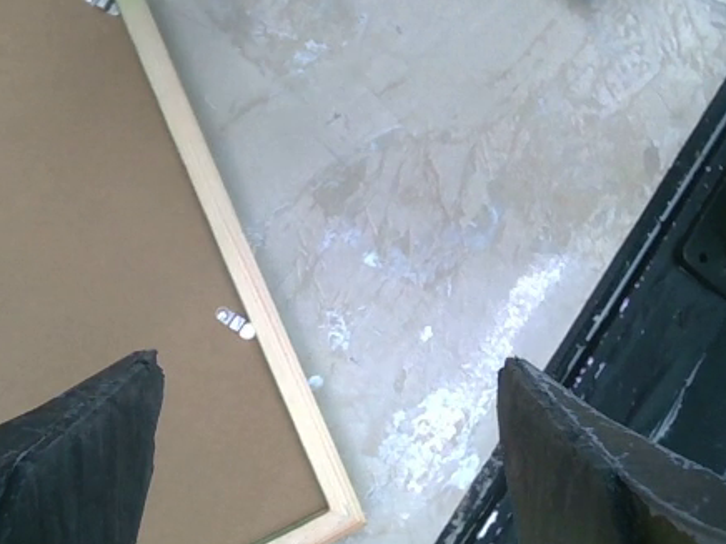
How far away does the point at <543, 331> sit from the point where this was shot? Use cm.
About 43 centimeters from the camera.
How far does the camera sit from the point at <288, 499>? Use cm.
Approximately 38 centimeters.
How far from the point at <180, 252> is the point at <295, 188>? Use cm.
About 7 centimeters.
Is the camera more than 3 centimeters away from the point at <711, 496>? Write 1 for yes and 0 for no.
1
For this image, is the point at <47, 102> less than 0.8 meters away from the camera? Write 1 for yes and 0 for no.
1
